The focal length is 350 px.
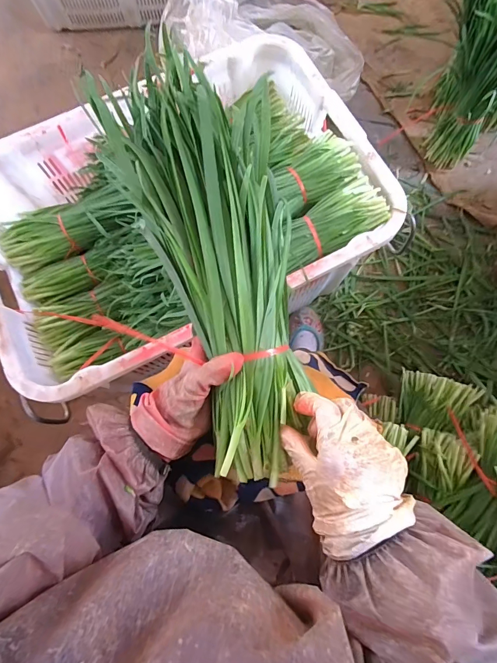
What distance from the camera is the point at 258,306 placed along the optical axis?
1.031 ft

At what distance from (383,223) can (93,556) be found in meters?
0.568

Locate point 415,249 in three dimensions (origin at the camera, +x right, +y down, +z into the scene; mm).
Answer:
(443, -217, 936)

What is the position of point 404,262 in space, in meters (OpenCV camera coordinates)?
(0.411, -0.181, 0.931)

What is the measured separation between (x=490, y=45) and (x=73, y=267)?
949 mm

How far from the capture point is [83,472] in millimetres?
288

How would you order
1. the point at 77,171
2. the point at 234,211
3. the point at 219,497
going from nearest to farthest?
the point at 234,211 → the point at 219,497 → the point at 77,171

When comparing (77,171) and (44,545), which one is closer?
(44,545)

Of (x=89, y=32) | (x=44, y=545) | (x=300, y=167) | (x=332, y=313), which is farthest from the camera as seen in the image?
(x=89, y=32)

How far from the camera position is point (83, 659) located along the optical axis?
0.543 feet

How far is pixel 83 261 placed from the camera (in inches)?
25.59

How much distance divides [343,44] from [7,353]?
1.159 metres

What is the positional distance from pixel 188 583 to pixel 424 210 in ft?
3.359

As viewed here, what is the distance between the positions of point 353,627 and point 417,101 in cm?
131.4

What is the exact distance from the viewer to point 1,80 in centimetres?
107.4

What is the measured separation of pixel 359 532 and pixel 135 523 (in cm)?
18.3

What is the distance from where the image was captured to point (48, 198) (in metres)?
0.738

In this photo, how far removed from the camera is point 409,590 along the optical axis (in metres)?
0.215

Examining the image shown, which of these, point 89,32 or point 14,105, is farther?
point 89,32

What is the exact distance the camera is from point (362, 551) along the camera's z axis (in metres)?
0.240

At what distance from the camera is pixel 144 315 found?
56.9 cm

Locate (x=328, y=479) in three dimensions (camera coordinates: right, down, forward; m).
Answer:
(0.057, 0.106, 0.253)

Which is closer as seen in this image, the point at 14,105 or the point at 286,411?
the point at 286,411
